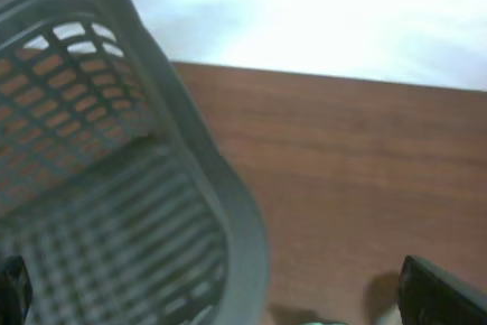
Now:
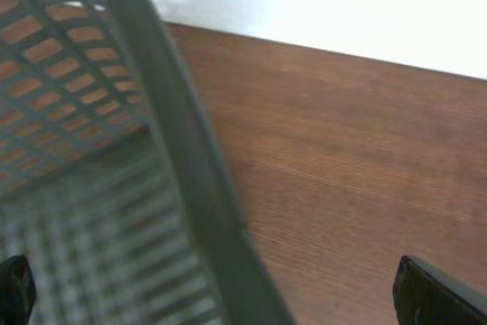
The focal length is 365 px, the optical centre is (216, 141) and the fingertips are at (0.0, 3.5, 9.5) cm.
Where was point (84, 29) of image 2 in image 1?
[92, 61]
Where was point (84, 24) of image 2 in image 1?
[92, 57]
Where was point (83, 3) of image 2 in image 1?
[94, 43]
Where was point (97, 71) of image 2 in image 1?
[98, 94]
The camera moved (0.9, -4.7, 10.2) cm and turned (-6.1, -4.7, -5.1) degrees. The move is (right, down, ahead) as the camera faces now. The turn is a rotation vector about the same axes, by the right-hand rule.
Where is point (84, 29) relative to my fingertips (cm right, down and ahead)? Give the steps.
In image 1: (92, 61)
Lens distortion: small
Without the rotation = (92, 61) rotated by (6.1, 4.7, 5.1) degrees = (131, 12)
Shift in x = 131 − 84 = 47 px
Pixels from centre = 131 − 216 = -85 px
Depth = (focal length × move right − pixels from centre × move ahead) ÷ shift = (365 × 0.9 − (-85) × 10.2) ÷ 47 = (328.5 − (-867)) ÷ 47 = 1195.5 ÷ 47 = 25.4 cm
Right of the camera = (x − centre x) × depth ÷ focal length = (84 − 216) × 25.4 ÷ 365 = -9.2 cm
Down from the camera = (y − centre y) × depth ÷ focal length = (29 − 141) × 25.4 ÷ 365 = -7.8 cm
Offset = (right, down, depth) − fingertips = (-9.2, -7.8, 25.4) − (0.0, 3.5, 9.5) = (-9.2, -11.3, 15.9) cm
Between the fingers? no
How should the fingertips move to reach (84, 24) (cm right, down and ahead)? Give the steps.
In image 1: (92, 57)
Lens distortion: small
Without the rotation = (92, 57) rotated by (6.1, 4.7, 5.1) degrees = (131, 8)
Shift in x = 131 − 84 = 47 px
Pixels from centre = 131 − 216 = -85 px
Depth = (focal length × move right − pixels from centre × move ahead) ÷ shift = (365 × 0.9 − (-85) × 10.2) ÷ 47 = (328.5 − (-867)) ÷ 47 = 1195.5 ÷ 47 = 25.4 cm
Right of the camera = (x − centre x) × depth ÷ focal length = (84 − 216) × 25.4 ÷ 365 = -9.2 cm
Down from the camera = (y − centre y) × depth ÷ focal length = (24 − 141) × 25.4 ÷ 365 = -8.1 cm
Offset = (right, down, depth) − fingertips = (-9.2, -8.1, 25.4) − (0.0, 3.5, 9.5) = (-9.2, -11.6, 15.9) cm
Between the fingers? no
